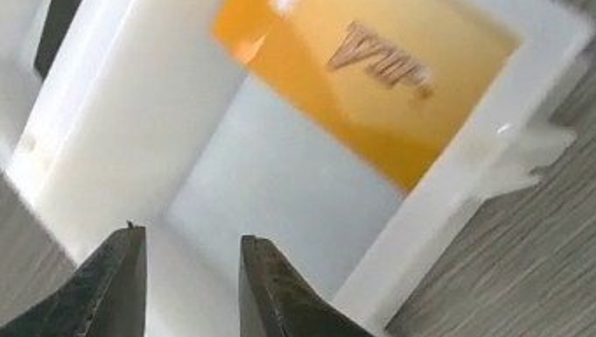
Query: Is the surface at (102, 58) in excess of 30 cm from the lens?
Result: No.
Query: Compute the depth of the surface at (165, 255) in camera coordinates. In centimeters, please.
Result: 29.8 cm.
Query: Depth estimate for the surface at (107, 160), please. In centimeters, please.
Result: 25.9 cm.
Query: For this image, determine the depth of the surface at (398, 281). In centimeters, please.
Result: 19.0 cm.
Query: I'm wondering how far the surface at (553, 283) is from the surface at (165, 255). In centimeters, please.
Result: 14.1 cm.
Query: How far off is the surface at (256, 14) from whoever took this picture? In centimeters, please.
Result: 24.2 cm.
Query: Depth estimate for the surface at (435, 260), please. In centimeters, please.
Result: 25.5 cm.
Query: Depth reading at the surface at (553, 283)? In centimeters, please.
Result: 24.4 cm.
